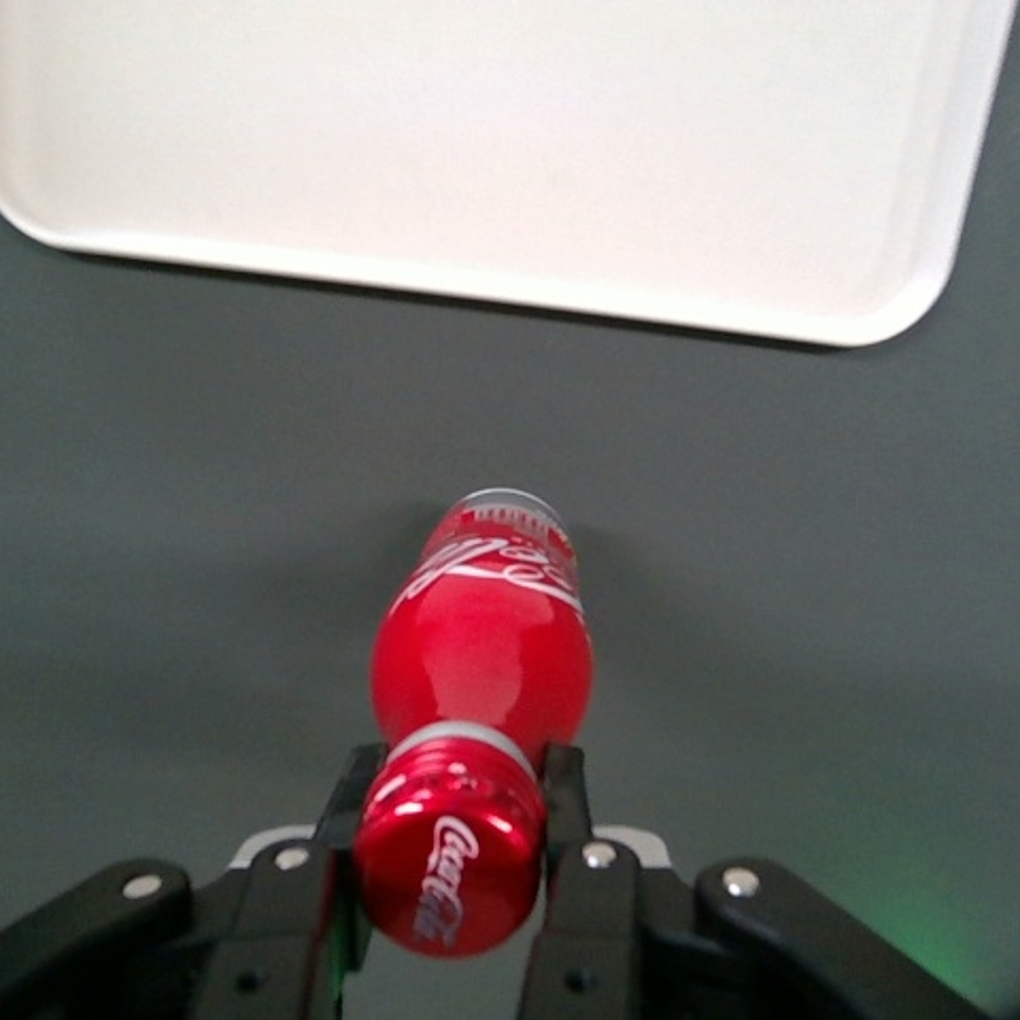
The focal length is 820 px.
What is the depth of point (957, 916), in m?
0.394
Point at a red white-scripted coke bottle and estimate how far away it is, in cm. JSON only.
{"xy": [481, 678], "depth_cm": 15.9}
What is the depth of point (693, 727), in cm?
37.5
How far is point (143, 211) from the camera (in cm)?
32.9
